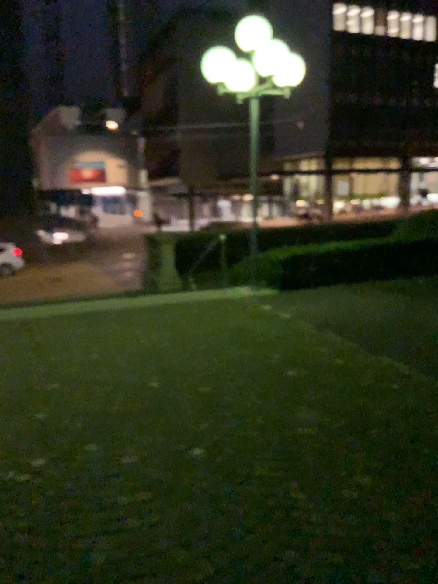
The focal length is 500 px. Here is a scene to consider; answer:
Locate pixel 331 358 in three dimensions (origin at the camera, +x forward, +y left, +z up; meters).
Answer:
(4.73, -1.08, -0.69)

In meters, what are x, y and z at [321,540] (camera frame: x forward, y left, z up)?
(2.24, -0.47, -1.15)

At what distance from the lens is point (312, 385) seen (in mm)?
4059

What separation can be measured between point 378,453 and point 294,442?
19.9 inches

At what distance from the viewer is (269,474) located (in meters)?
2.78

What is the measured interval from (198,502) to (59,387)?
206cm

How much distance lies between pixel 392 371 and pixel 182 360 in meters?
1.94

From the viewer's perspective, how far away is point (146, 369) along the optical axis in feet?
15.1

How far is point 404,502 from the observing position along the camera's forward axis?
2.50 meters

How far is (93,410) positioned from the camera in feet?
12.1

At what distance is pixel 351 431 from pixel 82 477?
171cm

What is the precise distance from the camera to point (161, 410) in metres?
3.68

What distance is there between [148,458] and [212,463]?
1.29 feet

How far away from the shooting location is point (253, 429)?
333 centimetres

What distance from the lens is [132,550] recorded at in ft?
7.25

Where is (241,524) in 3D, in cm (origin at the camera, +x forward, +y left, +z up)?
(236, -11, -114)

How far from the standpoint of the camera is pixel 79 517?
2.44 metres
